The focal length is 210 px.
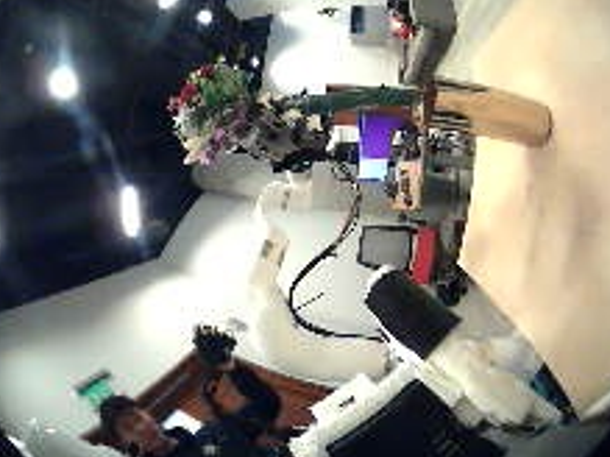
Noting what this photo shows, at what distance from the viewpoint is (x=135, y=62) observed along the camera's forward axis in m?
1.474

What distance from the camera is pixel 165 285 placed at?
1.967m

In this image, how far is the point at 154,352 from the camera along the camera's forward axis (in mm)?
1304

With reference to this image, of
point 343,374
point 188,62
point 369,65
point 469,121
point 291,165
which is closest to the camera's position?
point 469,121

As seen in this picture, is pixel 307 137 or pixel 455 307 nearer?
pixel 307 137

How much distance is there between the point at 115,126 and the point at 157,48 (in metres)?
1.135

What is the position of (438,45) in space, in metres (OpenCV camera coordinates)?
(1.768, -2.261, 1.764)

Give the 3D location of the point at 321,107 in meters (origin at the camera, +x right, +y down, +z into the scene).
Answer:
(0.031, -0.216, 0.339)

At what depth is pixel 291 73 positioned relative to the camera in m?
3.356

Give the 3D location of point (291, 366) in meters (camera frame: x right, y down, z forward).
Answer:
(-0.027, 0.276, 0.389)

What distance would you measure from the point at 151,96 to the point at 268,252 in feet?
9.076

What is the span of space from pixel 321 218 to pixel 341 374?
2295mm

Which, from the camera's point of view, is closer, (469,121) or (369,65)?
(469,121)

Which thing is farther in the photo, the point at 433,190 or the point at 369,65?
the point at 369,65

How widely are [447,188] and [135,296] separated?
3.201 m

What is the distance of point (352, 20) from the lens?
8.275ft

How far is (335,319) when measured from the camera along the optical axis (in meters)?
1.886

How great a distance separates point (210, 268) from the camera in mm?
2201

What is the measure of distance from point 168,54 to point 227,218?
235.8cm

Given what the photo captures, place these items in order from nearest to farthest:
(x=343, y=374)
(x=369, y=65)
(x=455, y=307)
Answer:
(x=343, y=374) < (x=455, y=307) < (x=369, y=65)

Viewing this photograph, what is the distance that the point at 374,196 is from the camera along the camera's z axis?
2.522 metres

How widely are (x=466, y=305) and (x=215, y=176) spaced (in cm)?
325.3

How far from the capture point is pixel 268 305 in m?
0.464
